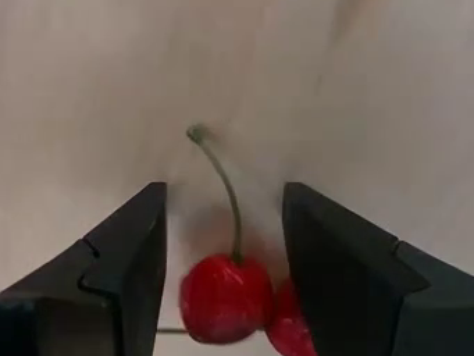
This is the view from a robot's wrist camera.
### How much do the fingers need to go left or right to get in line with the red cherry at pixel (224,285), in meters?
Left by 0.003 m.

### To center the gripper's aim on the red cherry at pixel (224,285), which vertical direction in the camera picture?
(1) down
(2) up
(1)

